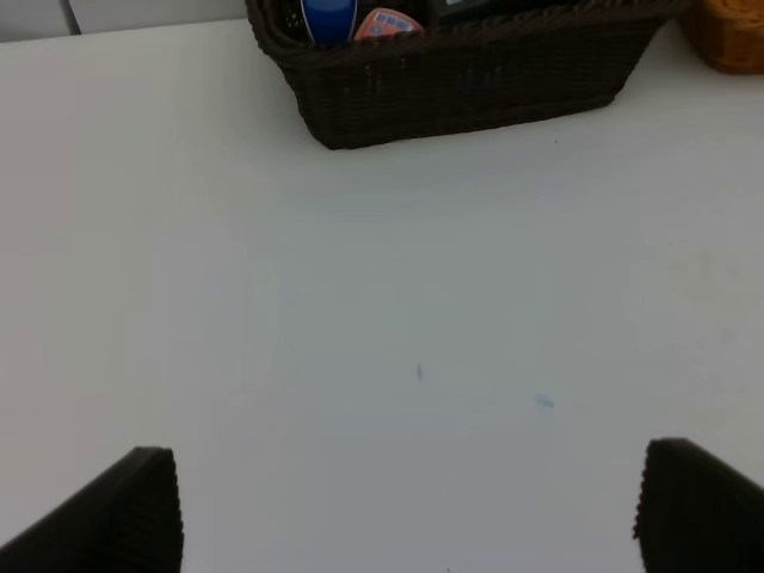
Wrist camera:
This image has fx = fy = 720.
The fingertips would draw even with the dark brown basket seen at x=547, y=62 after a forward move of 380 mm.
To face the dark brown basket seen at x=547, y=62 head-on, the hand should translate 100 mm to the right and 28 mm up.
